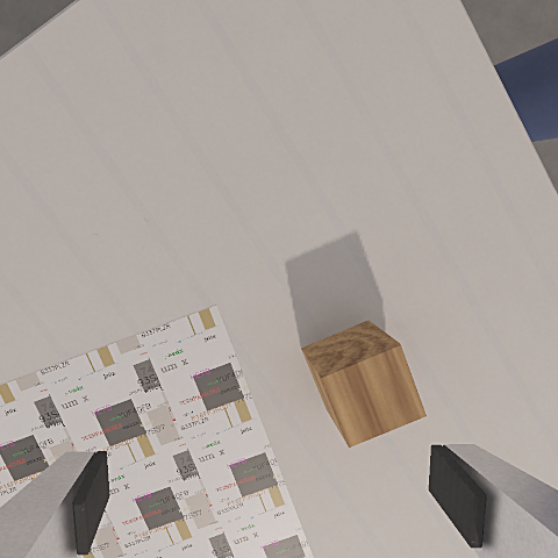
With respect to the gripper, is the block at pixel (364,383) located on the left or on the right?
right
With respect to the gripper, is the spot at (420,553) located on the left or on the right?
right
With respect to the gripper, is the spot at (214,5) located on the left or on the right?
left
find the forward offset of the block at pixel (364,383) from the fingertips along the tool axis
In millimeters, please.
approx. 89 millimeters
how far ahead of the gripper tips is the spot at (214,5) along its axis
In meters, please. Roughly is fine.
approx. 0.12 meters
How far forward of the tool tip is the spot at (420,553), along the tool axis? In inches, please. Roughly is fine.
approx. 5 inches
